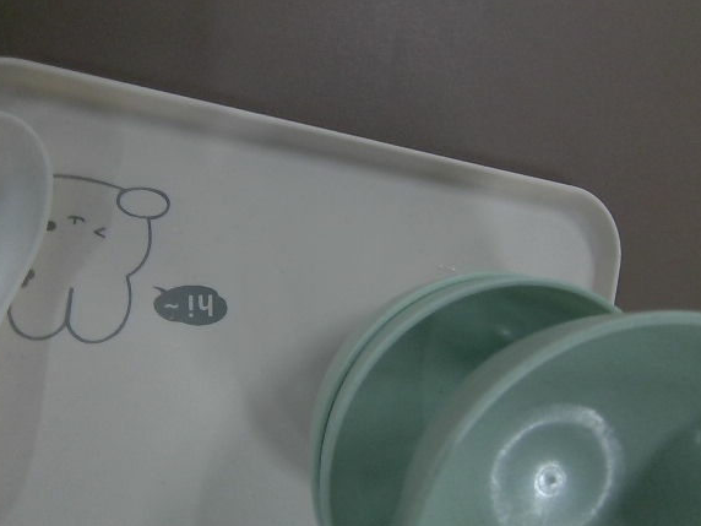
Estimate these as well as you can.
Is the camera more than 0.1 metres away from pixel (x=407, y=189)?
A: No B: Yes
B
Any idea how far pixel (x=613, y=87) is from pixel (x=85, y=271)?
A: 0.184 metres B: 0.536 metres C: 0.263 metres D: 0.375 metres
C
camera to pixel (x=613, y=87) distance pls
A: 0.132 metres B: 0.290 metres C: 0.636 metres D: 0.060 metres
B
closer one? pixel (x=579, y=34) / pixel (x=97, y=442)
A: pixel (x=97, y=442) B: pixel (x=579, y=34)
A
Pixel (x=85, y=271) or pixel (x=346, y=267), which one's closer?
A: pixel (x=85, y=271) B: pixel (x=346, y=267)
A
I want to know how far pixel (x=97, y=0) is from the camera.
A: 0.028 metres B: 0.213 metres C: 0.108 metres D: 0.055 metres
B
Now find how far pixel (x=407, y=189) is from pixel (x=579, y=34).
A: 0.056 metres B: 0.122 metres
B
